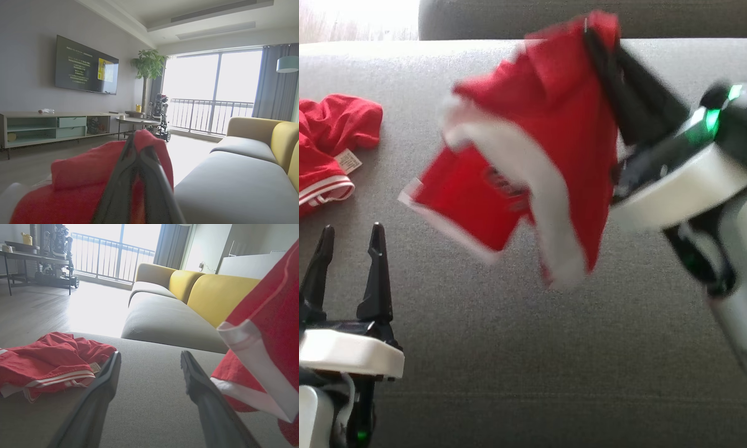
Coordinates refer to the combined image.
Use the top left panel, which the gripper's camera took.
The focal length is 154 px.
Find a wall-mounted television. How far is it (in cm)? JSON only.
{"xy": [86, 66], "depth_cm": 259.7}
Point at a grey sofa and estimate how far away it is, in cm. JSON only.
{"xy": [235, 180], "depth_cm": 82.7}
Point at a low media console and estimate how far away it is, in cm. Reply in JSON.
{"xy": [55, 124], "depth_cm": 203.0}
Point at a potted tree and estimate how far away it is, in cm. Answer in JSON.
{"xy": [148, 66], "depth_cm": 350.8}
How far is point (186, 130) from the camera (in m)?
4.098
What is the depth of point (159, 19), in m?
3.249
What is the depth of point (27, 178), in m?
1.343
